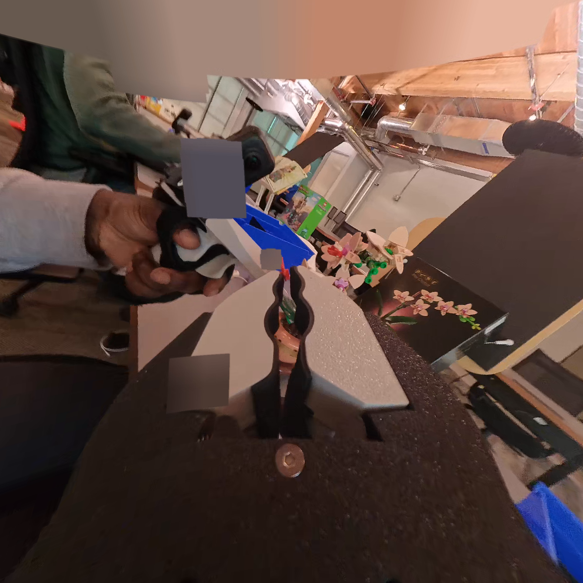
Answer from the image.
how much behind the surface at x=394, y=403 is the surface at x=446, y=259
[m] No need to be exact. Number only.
0.5
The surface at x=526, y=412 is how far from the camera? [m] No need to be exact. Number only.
1.3
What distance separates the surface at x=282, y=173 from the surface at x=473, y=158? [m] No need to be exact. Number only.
5.0
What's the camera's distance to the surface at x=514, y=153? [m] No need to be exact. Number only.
1.6
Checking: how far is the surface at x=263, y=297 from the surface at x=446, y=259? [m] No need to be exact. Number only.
0.6
